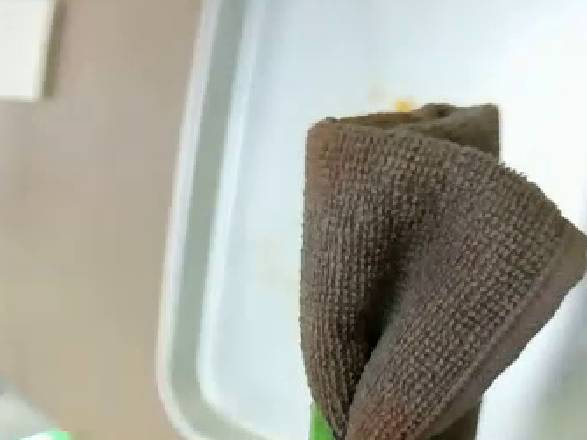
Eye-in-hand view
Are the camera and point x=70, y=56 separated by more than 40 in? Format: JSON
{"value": false}
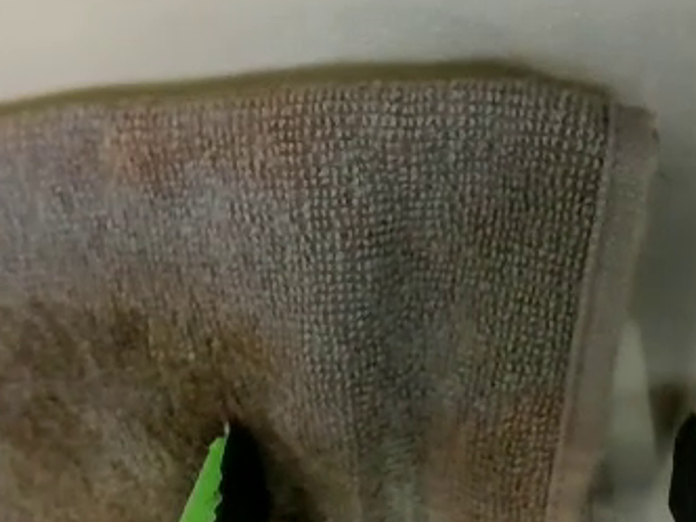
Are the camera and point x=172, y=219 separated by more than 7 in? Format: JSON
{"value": false}
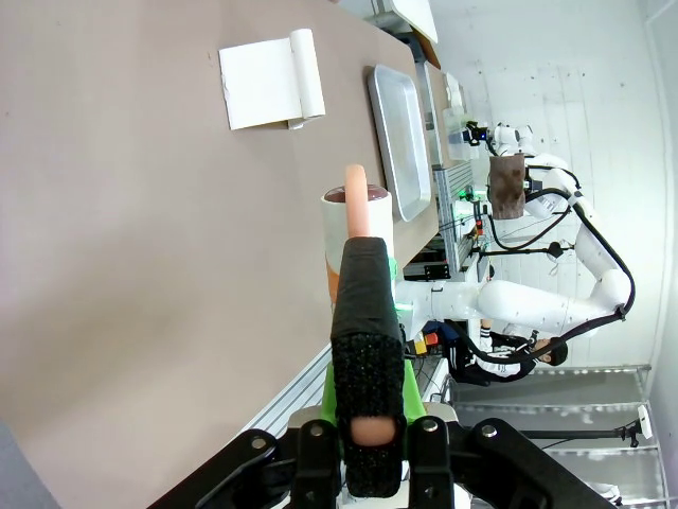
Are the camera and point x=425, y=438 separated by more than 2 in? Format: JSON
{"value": true}
